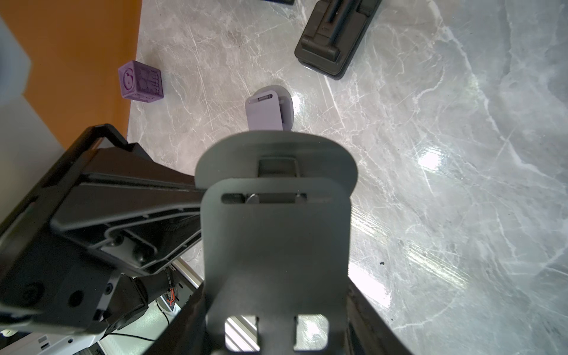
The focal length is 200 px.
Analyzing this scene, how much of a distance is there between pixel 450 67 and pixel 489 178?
0.390 ft

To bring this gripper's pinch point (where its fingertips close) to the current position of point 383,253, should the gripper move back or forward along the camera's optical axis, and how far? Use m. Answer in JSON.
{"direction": "forward", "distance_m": 0.172}

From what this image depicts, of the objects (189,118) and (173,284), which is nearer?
(189,118)

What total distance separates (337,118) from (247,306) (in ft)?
0.816

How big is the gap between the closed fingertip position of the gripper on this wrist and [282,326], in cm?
1.6

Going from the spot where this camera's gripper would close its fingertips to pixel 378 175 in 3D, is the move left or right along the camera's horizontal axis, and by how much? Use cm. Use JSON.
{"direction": "right", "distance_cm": 13.1}

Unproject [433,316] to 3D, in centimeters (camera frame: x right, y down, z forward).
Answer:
(19.5, 16.7, 24.9)

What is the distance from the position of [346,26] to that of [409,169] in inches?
6.99

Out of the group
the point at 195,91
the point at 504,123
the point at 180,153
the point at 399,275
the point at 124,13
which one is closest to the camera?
the point at 504,123

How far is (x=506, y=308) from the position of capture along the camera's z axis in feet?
0.713

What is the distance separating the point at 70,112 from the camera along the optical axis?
0.465m

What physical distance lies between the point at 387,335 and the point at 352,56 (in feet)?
0.891

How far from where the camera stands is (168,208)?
3.75 inches

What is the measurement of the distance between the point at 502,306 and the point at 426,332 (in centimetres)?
8.6

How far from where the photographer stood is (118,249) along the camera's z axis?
10.5cm

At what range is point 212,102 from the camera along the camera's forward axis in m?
0.370

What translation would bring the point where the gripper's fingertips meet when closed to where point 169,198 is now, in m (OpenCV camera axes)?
(-0.053, -0.039, 0.002)

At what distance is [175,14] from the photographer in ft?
1.271

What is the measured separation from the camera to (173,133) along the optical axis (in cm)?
42.7

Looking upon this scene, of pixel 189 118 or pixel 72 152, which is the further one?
pixel 189 118

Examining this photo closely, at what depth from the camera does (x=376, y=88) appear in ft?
0.819

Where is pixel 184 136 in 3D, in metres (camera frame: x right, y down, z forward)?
(-0.193, -0.071, 0.413)

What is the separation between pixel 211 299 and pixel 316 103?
0.864ft

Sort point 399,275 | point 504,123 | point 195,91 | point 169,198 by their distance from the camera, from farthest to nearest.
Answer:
point 195,91 > point 399,275 > point 504,123 > point 169,198

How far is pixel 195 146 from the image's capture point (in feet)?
1.318

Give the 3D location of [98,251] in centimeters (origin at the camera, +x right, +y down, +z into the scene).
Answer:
(-8.8, 3.6, 9.8)
